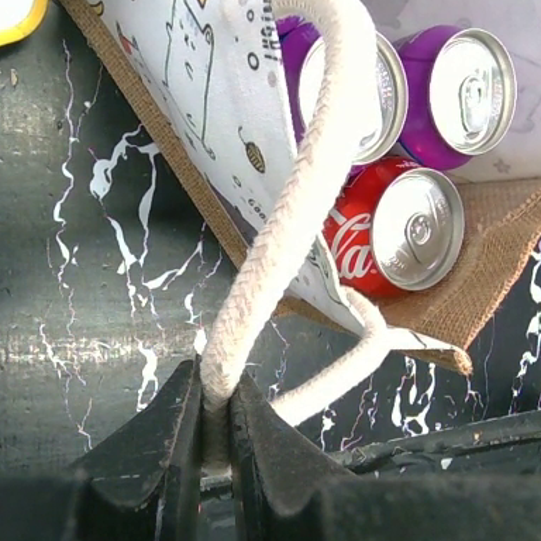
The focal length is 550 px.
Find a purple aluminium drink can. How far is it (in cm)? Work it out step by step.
Pixel: (462, 85)
Endpoints: (454, 28), (460, 166)
Apparent size = sqrt((460 - 454)^2 + (166 - 28)^2) = 138 px
Real size: about 5.8 cm
Distance = focal length * real size / apparent size = 550 * 5.8 / 138 = 23.1 cm
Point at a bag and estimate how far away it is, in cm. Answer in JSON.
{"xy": [155, 19], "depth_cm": 20.3}
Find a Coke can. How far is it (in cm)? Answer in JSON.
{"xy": [393, 230], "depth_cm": 23.3}
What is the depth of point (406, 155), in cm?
24.5
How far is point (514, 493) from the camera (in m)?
0.03
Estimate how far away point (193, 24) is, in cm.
18.0
